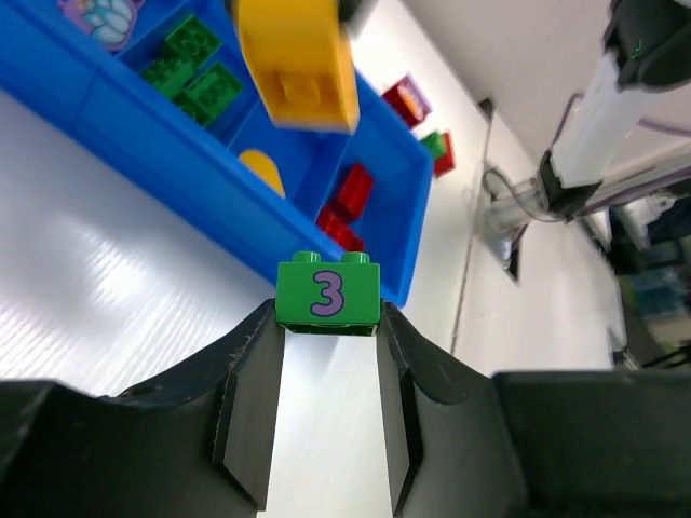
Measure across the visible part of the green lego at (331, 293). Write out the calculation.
Physical size ~ 3.2 cm
Endpoints: (277, 292), (379, 294)
Size in pixels = sqrt((379 - 277)**2 + (294 - 292)**2) = 102 px
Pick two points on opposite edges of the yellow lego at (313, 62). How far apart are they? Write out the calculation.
Physical size ~ 3.5 cm
Endpoints: (250, 73), (351, 56)
Size in pixels = sqrt((351 - 250)**2 + (73 - 56)**2) = 102 px
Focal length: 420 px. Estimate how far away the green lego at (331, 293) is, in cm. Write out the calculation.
Distance = focal length * physical size / size in pixels = 420 * 3.2 / 102 = 13.2 cm
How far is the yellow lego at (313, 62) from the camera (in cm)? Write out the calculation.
Distance = focal length * physical size / size in pixels = 420 * 3.5 / 102 = 14.4 cm
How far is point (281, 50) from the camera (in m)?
0.136
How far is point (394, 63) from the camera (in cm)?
64.8
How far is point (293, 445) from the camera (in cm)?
31.9
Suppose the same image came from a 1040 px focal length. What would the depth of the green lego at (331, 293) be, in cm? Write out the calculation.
Distance = focal length * physical size / size in pixels = 1040 * 3.2 / 102 = 32.6 cm
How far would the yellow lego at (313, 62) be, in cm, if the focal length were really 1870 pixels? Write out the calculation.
Distance = focal length * physical size / size in pixels = 1870 * 3.5 / 102 = 64.2 cm
